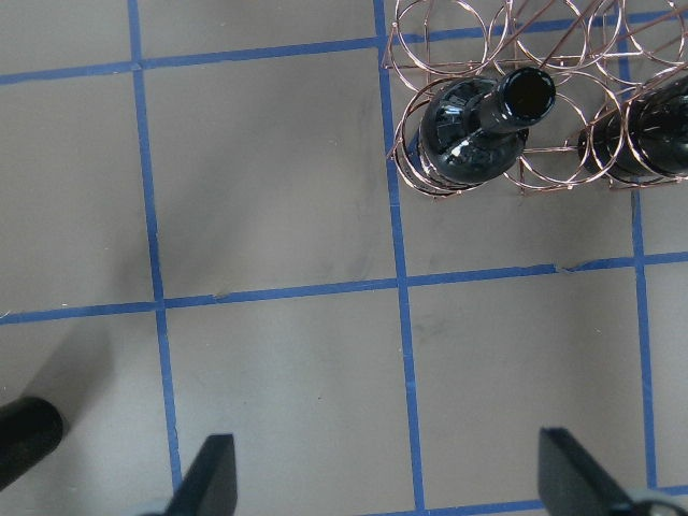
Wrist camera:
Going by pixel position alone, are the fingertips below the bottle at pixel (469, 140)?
Yes
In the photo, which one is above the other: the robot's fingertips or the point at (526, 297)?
The point at (526, 297)
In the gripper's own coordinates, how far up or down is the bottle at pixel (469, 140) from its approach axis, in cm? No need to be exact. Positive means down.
-12
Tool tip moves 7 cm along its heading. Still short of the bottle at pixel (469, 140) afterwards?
Yes
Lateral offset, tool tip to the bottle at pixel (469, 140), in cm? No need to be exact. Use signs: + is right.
+6
